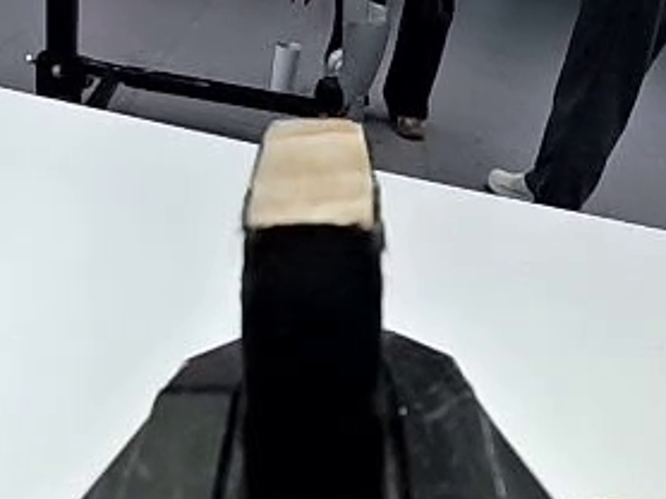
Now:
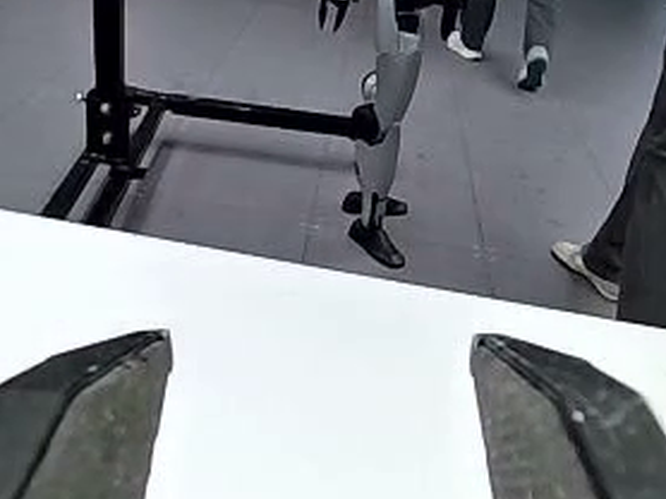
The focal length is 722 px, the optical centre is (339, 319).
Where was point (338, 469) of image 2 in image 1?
hidden
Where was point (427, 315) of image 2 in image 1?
[410, 196]
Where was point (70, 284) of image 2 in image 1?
[28, 140]
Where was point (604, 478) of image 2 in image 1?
on the gripper
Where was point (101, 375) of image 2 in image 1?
on the gripper
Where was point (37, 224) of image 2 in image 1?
out of view
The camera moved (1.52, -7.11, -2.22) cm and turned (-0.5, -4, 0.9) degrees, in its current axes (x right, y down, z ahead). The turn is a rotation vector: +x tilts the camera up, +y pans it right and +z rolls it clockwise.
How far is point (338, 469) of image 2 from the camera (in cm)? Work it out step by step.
Same point in image 1: hidden, so can't triangulate
Estimated depth ≈ 32.1 cm
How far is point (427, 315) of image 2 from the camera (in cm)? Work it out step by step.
Same point in image 1: (410, 196)
Lens distortion: small
Corrected for the turn = (410, 196) rotated by (0.5, 4, -0.9) degrees = (459, 187)
Shift in y = 187 - 315 = -128 px
Pixels from centre = 187 - 319 = -132 px
Depth = (focal length * move down - pixels from centre * move ahead) / shift = (722 * (-7.11) - (-132) * (-2.22)) / (-128) = (-5133.42 - 293.04) / (-128) = -5426.46 / (-128) = 42.4 cm
